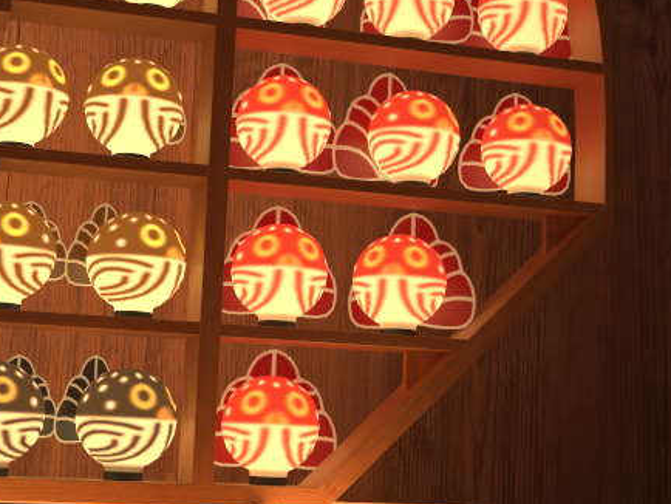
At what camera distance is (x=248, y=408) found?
1890 mm

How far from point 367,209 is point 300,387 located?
0.76 metres

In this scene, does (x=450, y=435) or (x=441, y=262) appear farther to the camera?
(x=450, y=435)

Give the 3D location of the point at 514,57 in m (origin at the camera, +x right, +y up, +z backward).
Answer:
(0.27, 0.29, -2.07)

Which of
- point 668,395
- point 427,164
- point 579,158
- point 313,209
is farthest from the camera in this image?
point 668,395

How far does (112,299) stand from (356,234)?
2.72 feet

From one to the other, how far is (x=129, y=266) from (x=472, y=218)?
3.34ft

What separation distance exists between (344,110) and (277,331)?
841mm

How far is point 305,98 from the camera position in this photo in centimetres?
195

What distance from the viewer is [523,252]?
272 centimetres

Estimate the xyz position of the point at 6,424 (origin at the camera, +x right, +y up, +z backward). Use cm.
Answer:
(-43, -22, -177)

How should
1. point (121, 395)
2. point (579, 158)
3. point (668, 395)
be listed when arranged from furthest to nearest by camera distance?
point (668, 395)
point (579, 158)
point (121, 395)

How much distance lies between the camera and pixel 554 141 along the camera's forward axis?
206 cm

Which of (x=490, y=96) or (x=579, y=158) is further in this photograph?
(x=490, y=96)

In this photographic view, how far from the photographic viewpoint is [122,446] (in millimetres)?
1824

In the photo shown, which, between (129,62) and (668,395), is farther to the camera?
(668,395)

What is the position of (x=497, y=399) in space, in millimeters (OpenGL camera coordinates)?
(314, -287, -2667)

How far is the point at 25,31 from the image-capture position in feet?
8.15

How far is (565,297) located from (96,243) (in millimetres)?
1174

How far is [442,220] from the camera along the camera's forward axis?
2680 mm

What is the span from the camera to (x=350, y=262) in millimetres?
2613

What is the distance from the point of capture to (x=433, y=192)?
2003mm

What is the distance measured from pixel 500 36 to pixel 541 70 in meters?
0.08
